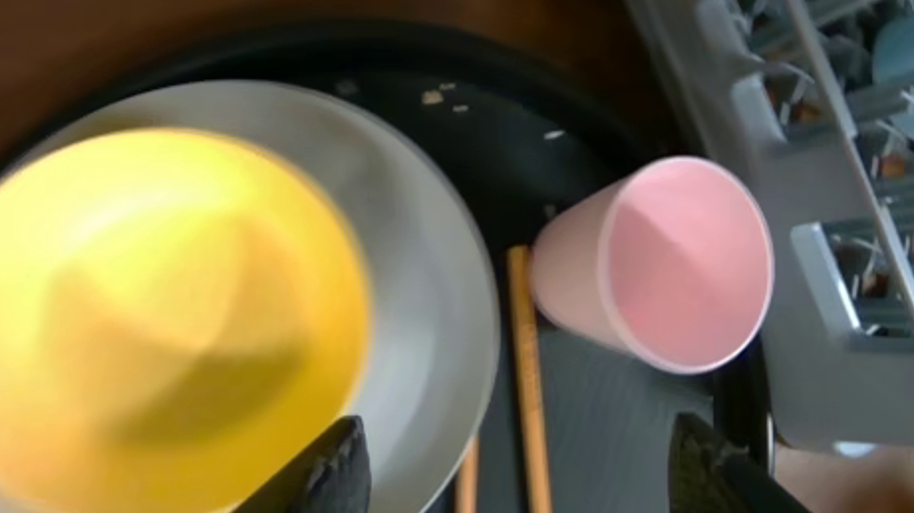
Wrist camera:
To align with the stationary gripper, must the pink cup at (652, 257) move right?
no
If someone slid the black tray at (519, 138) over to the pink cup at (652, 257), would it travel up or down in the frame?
down
